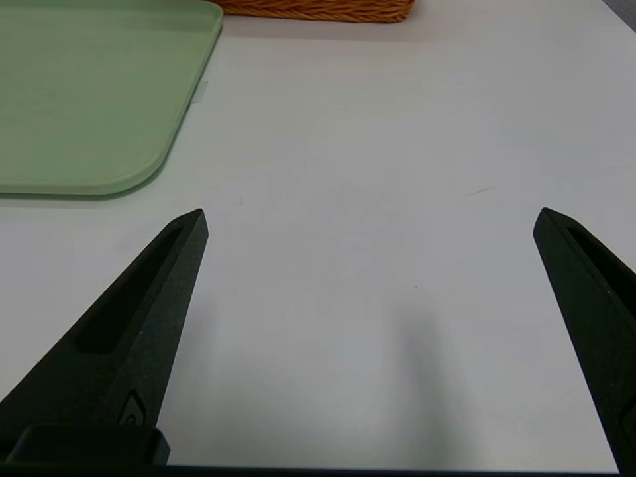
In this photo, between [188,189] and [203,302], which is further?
[188,189]

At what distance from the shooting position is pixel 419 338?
189mm

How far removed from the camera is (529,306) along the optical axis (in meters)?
0.201

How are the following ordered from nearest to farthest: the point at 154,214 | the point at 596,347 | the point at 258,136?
the point at 596,347 < the point at 154,214 < the point at 258,136

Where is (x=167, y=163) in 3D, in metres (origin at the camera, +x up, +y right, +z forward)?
(0.047, -0.094, 0.273)

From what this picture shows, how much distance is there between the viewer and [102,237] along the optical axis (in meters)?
0.231

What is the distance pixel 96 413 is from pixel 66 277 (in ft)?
0.557

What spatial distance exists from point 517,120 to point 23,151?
336mm

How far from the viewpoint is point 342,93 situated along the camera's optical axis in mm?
333

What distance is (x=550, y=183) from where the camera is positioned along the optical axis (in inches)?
10.33

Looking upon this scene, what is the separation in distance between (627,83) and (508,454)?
34.7 cm

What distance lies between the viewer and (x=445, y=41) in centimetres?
39.9

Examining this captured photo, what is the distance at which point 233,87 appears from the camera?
33.7cm

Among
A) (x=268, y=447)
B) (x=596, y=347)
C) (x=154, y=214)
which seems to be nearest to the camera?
(x=596, y=347)

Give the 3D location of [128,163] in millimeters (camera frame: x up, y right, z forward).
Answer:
(46, -117, 269)

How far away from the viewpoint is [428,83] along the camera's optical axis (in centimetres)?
34.7

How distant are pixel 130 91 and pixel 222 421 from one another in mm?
264

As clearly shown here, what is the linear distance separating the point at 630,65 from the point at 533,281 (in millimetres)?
299

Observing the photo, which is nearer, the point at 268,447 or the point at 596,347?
the point at 596,347

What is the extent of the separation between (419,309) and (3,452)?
0.165 metres

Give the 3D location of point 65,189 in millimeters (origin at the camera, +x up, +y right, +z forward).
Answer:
(28, -144, 249)

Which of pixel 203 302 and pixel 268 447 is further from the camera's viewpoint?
pixel 203 302

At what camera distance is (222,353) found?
0.606 feet
